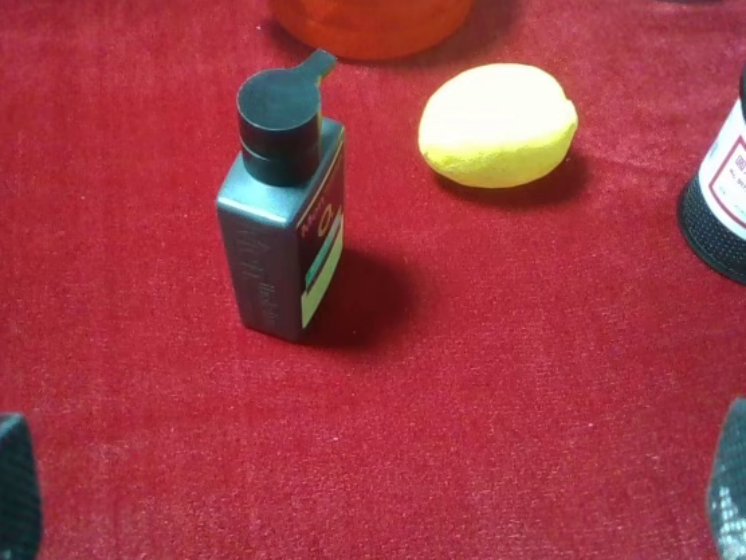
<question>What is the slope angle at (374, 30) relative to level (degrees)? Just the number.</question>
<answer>84</answer>
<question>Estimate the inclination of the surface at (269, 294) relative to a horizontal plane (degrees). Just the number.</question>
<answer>89</answer>
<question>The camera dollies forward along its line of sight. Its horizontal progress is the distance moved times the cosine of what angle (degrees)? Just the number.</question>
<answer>59</answer>
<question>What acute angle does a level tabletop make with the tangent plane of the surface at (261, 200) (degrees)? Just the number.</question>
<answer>16</answer>
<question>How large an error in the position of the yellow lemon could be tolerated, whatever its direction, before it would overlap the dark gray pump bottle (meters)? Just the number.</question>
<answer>0.065</answer>
